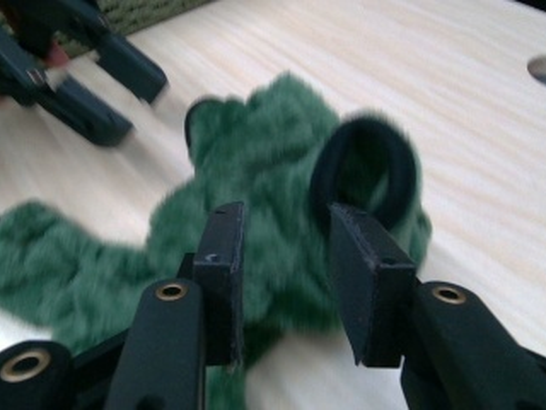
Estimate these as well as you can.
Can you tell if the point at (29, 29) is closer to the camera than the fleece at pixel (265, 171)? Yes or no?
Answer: No.
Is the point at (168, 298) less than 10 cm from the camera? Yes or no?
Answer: Yes.
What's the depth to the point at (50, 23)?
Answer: 19.7 cm.
